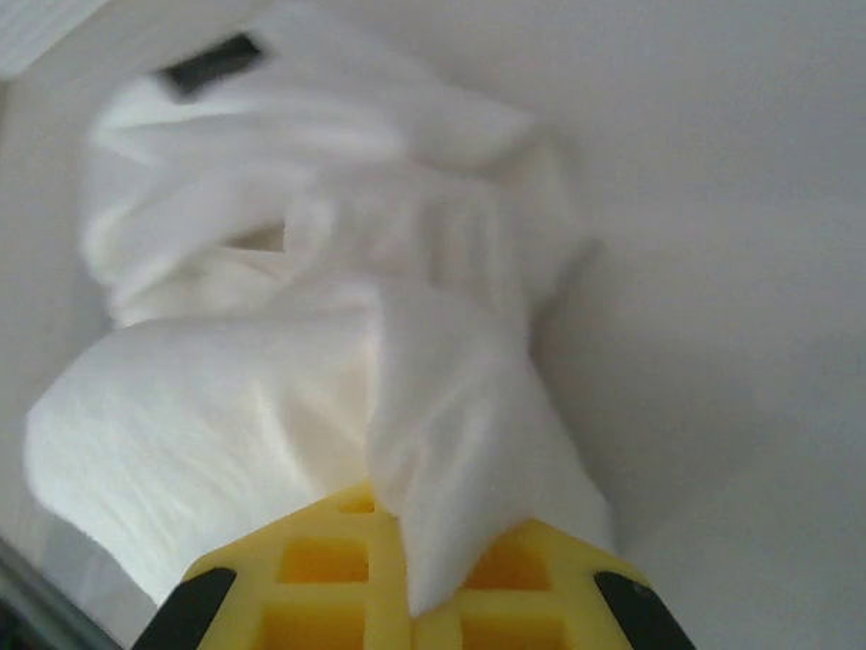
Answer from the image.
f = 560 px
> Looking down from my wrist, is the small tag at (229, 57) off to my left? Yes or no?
Yes
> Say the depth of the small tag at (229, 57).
Roughly 19.7 cm from the viewpoint.
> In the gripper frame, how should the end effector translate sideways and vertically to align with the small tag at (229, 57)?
Go 6.5 cm left and 6.2 cm up.
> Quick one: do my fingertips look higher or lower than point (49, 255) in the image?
In the image, the fingertips appear lower than point (49, 255).
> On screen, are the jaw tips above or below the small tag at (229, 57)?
The jaw tips appear below the small tag at (229, 57) in the frame.
